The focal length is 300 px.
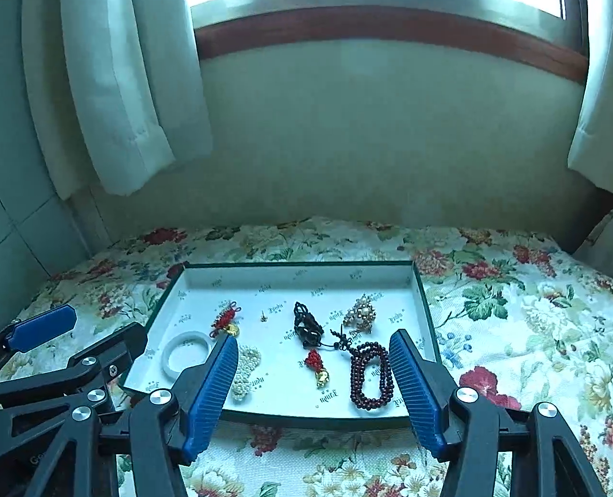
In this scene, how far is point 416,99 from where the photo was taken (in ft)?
1.523

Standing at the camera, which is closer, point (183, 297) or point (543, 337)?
point (543, 337)

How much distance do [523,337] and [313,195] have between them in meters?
0.459

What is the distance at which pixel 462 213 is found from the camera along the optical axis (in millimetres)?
569

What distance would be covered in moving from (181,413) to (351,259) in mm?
389

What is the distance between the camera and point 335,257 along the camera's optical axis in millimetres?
449

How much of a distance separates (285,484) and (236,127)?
1.865 ft

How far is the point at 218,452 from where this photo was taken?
21.9cm

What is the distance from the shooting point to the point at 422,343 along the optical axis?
299 mm

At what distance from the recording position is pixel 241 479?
0.196 meters

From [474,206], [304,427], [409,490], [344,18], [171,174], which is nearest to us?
[409,490]

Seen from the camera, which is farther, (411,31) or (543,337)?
(411,31)

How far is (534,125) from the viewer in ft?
1.422

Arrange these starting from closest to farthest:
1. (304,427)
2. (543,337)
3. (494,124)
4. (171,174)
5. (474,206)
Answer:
1. (304,427)
2. (543,337)
3. (494,124)
4. (474,206)
5. (171,174)

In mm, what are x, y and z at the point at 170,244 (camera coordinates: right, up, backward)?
(-284, 11, -570)

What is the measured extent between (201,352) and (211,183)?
394mm

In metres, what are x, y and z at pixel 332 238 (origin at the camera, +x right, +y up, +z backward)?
(0.043, 0.016, -0.492)

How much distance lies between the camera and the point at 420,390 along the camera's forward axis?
0.258 ft

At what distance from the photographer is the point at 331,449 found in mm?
217

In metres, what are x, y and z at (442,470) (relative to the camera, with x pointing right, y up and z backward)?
(0.118, -0.192, -0.182)

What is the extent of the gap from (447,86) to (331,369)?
1.664 feet

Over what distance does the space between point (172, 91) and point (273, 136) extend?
0.701ft

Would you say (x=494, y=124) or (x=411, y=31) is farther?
(x=494, y=124)
